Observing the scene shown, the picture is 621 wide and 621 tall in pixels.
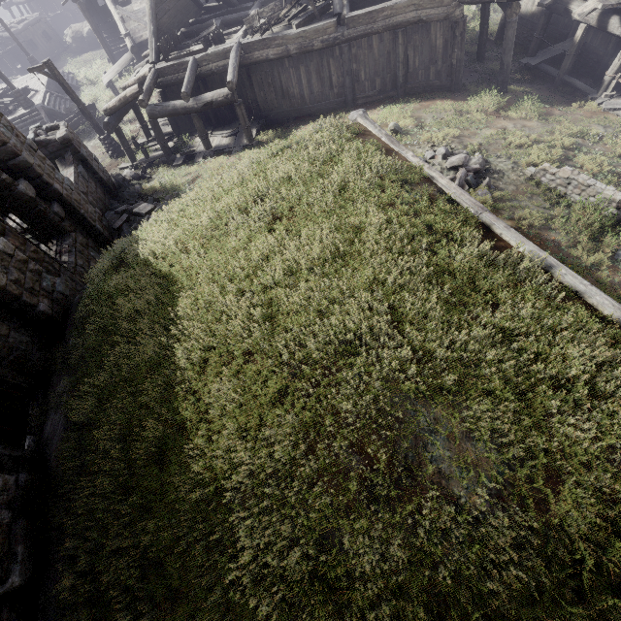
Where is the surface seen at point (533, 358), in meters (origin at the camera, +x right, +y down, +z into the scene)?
(2.22, 0.48, 3.09)

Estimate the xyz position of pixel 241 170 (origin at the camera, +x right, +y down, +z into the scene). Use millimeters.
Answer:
(-1342, -2713, 6008)

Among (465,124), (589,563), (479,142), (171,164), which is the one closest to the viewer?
(589,563)

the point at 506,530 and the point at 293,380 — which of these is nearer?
the point at 506,530

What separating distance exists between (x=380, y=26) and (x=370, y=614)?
1793 centimetres

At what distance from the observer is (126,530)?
3.27 metres

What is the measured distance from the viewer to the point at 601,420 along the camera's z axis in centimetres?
270

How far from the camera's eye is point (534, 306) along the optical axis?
138 inches

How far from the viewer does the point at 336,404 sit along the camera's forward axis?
122 inches

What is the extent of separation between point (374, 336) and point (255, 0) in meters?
25.5

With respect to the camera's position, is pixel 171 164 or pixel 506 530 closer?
pixel 506 530

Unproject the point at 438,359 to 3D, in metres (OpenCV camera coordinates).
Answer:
(1.28, 0.49, 3.12)

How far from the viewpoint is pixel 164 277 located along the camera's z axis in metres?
4.91

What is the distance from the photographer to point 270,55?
1416 cm

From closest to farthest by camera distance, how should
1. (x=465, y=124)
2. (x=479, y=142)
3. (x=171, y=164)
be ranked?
(x=479, y=142) → (x=465, y=124) → (x=171, y=164)

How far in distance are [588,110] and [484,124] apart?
452 centimetres

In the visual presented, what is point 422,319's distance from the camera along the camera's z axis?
3.42 m

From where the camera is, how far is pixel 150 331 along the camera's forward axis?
4203 mm

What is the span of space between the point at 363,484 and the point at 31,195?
1110 centimetres

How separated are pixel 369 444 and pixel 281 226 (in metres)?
3.26

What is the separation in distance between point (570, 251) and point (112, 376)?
10.5 metres

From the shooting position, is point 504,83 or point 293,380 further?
point 504,83

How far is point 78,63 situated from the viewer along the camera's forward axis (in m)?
33.2
